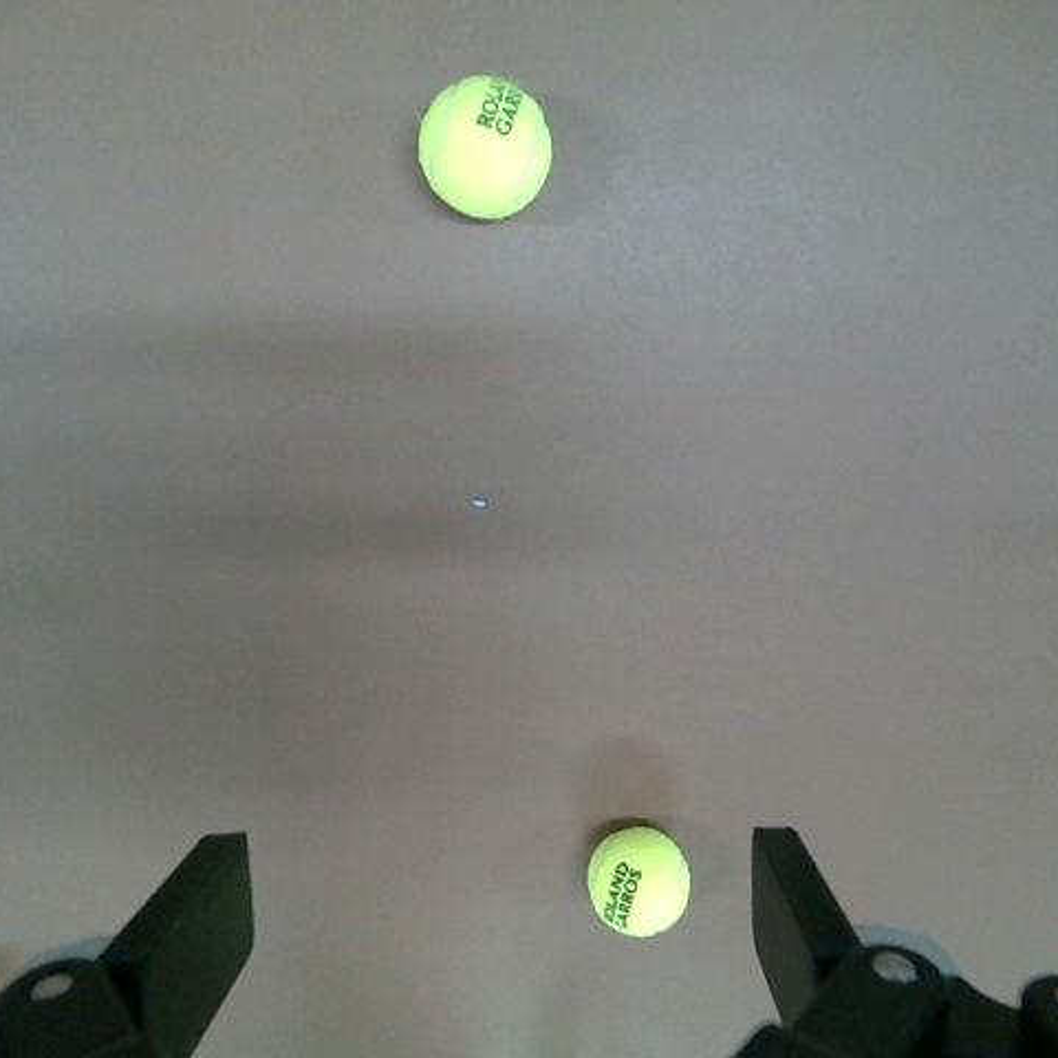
### Let's figure out how wide the tennis ball near (481, 148) is. (in cm) Answer in a sentence.
The tennis ball near (481, 148) has a width of 6.6 cm.

### what depth is the tennis ball near (481, 148) at
(in cm) Answer in a sentence.
The distance from the camera to the tennis ball near (481, 148) comes out to 42.0 cm.

